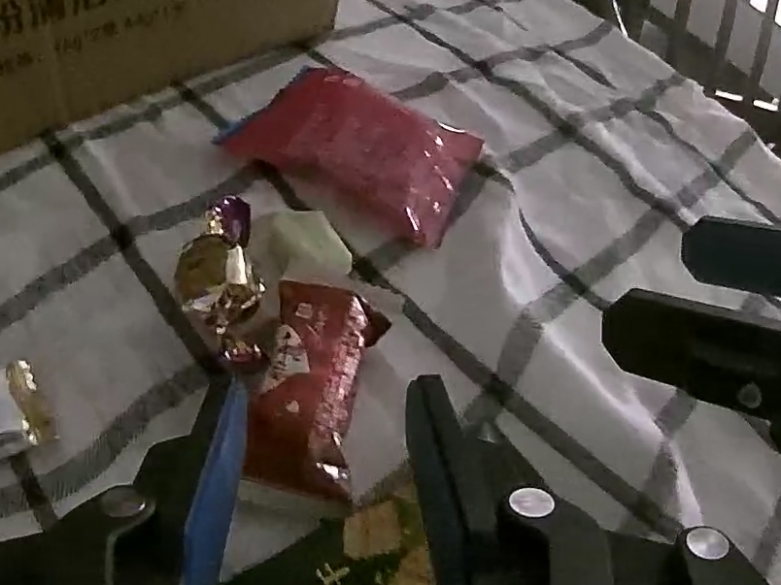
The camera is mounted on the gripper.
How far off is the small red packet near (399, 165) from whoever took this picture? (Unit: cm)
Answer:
approximately 18.6 cm
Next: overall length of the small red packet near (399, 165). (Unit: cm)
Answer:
approximately 7.1 cm
